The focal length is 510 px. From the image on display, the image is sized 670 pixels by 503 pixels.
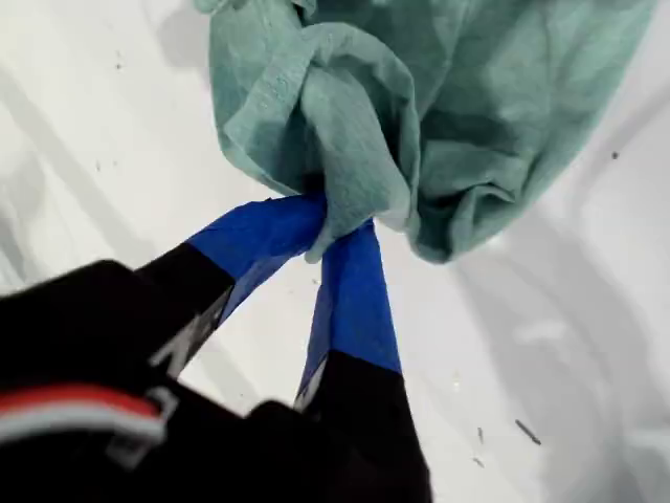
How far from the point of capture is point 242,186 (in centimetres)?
35.2

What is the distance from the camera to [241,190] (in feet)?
1.16

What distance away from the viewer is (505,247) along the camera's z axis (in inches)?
9.64
